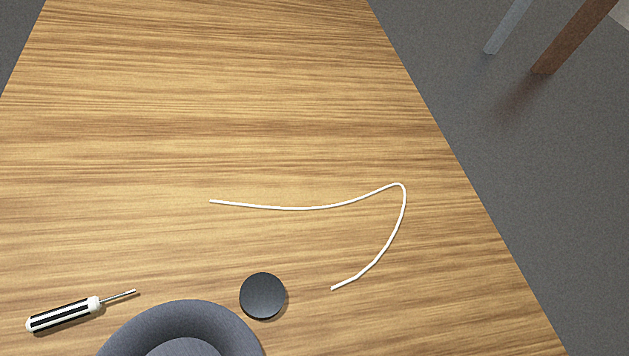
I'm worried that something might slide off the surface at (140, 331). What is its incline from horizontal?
Around 11 deg
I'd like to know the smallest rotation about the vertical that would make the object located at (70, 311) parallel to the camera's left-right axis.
Around 26 deg
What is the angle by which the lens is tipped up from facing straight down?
Around 40 deg
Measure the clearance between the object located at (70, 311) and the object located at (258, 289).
Around 116mm
